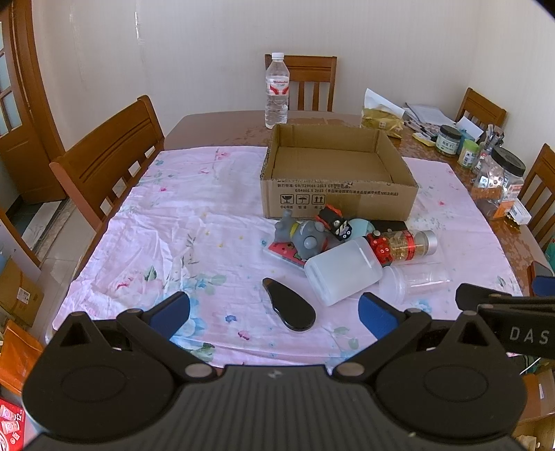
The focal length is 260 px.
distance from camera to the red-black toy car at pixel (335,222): 338 millimetres.
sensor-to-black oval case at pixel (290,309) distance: 295 millimetres.
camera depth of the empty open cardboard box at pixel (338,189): 369 millimetres.
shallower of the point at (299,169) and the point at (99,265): The point at (99,265).
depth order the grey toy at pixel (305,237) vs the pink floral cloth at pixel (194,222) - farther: The pink floral cloth.
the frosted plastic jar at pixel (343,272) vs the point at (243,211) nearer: The frosted plastic jar at pixel (343,272).
